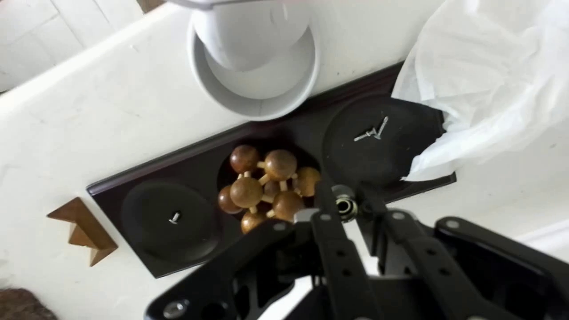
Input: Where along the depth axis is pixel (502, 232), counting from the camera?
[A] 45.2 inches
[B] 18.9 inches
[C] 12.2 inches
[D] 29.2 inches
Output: [C] 12.2 inches
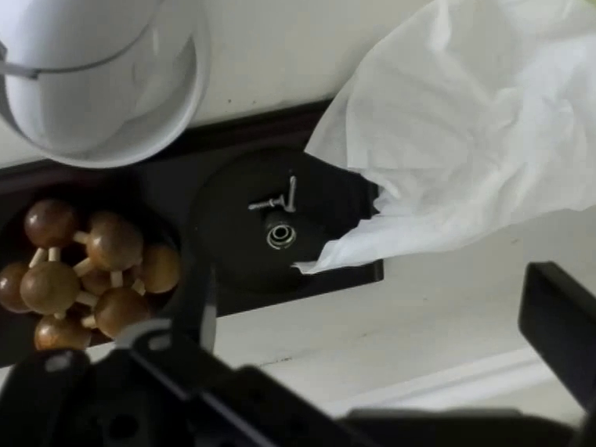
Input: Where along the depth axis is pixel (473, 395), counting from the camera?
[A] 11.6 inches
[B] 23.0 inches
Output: [A] 11.6 inches
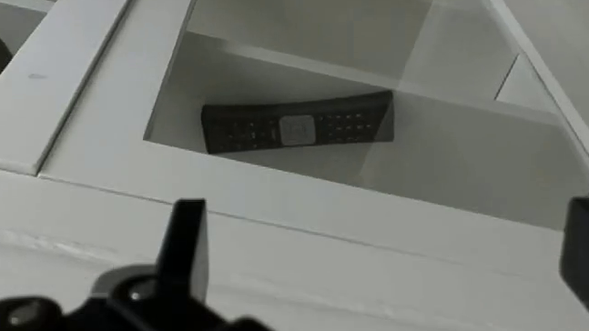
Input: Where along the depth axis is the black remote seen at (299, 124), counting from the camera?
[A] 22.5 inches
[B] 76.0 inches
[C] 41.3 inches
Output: [A] 22.5 inches
